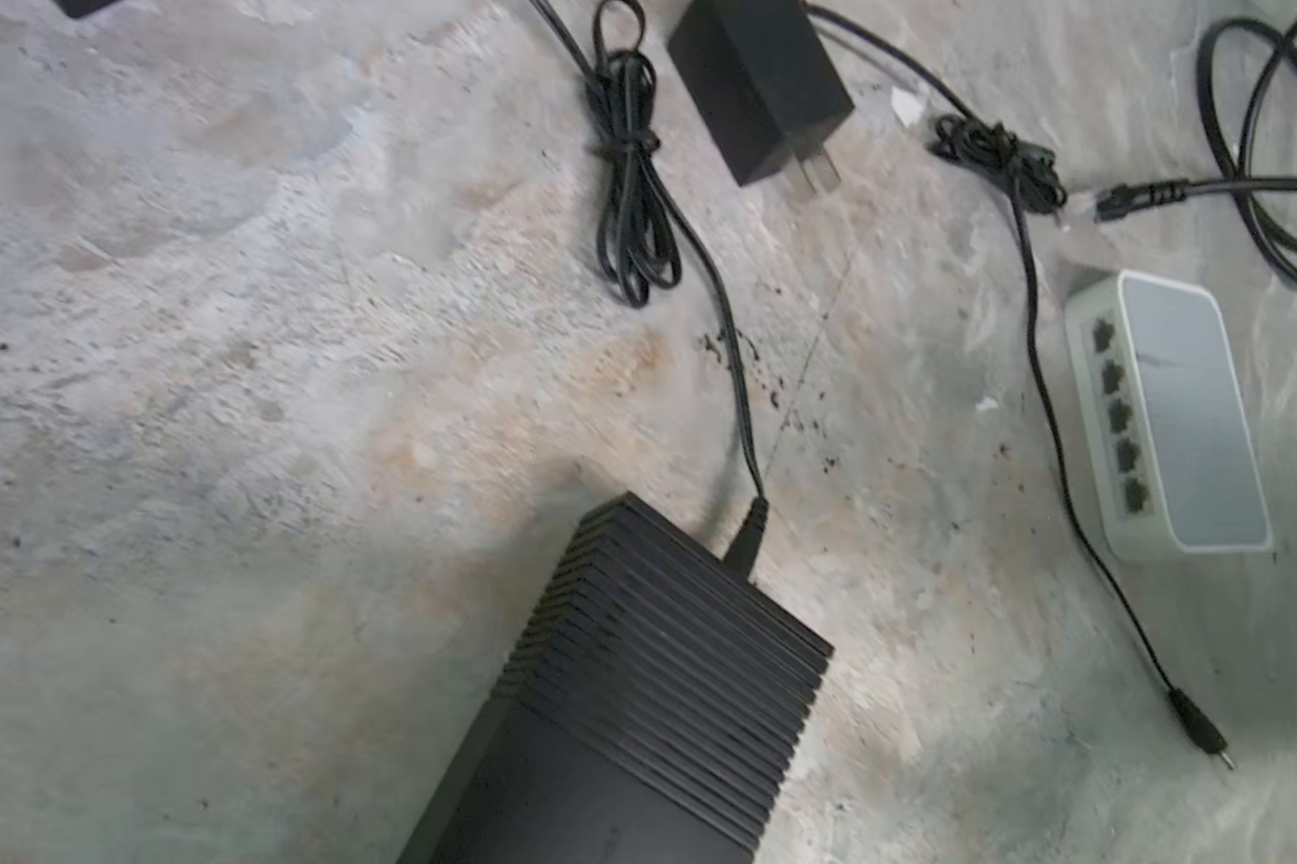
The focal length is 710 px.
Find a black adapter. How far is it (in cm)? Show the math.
Position in the image: (746, 47)
Opposite edges: (694, 101), (819, 38)
Size in the image = sqrt((819 - 694)**2 + (101 - 38)**2) = 140 px
Real size ~ 4.1 cm
Depth = focal length * real size / size in the image = 710 * 4.1 / 140 = 20.8 cm
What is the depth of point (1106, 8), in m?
0.350
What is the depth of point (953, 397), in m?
0.251
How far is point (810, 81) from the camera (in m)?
0.213
